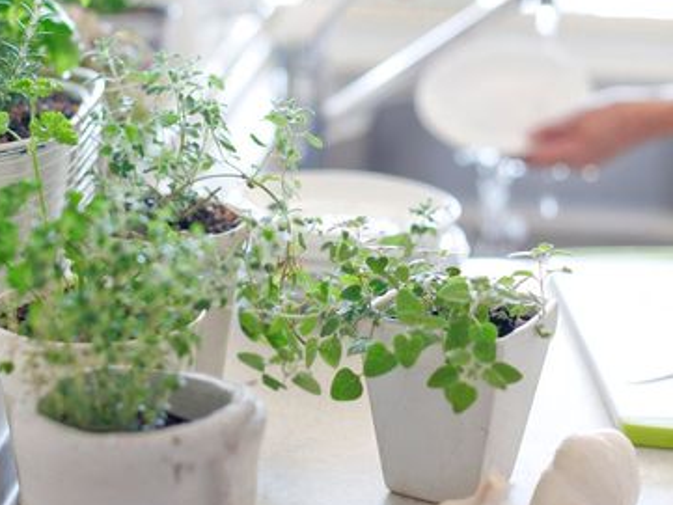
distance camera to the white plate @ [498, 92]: 98.4 in
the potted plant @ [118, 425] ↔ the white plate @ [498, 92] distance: 58.7 in
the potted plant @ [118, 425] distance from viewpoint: 41.5 in
